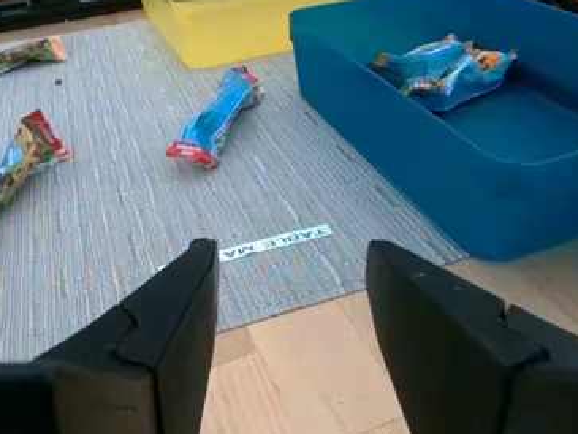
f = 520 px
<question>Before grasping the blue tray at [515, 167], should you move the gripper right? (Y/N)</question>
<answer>Y</answer>
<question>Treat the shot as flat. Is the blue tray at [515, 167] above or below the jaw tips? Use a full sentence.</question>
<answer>In the shot, the blue tray at [515, 167] is above the jaw tips.</answer>
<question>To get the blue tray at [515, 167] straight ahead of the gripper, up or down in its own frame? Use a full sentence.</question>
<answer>In the end effector's frame, the vertical direction toward the blue tray at [515, 167] is down.</answer>
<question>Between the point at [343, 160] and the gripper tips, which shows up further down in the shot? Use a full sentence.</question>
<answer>In the shot, the gripper tips appear further down.</answer>
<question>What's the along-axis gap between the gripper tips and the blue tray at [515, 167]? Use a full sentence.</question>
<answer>Depth-wise, along the approach, the blue tray at [515, 167] lies in front of the fingers by 11.8 centimeters.</answer>
